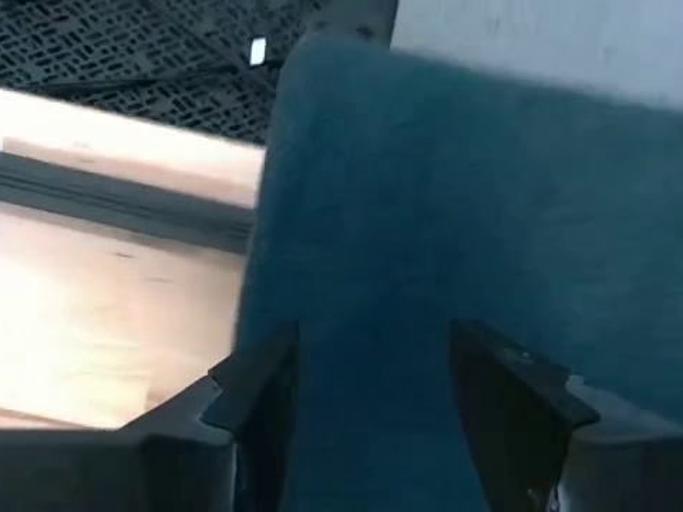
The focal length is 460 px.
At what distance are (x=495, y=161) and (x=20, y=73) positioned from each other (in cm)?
50.2

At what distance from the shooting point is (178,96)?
1.513 ft

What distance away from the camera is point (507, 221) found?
14.4cm

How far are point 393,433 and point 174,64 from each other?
1.430 ft

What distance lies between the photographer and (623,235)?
140mm

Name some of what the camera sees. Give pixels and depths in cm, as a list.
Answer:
- dark green garment [507, 214]: 14.4 cm

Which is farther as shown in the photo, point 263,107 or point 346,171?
point 263,107

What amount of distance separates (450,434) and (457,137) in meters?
0.10

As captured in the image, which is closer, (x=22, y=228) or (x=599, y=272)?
(x=599, y=272)

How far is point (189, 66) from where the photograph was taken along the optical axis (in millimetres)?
459

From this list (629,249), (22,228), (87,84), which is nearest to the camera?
(629,249)

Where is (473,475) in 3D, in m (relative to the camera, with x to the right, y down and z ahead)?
(0.046, 0.077, 0.162)

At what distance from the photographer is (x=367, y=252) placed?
0.15 meters

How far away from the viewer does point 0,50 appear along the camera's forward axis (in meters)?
0.45

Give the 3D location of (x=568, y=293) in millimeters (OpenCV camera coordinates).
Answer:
(70, 12, 144)

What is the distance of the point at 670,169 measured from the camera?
14.0cm

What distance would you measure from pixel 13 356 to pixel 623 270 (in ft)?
0.81

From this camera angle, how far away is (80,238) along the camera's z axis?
0.20 metres
